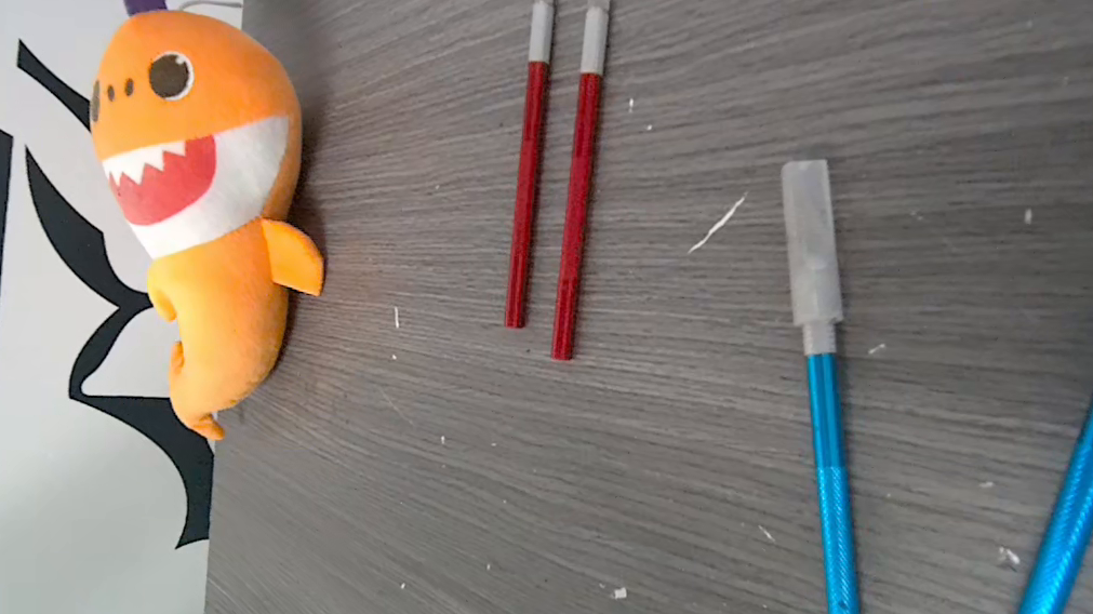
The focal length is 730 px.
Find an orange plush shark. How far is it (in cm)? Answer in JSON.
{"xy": [192, 98], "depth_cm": 37.0}
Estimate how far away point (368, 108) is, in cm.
39.0
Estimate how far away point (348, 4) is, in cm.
41.4
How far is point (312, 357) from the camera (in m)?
0.430
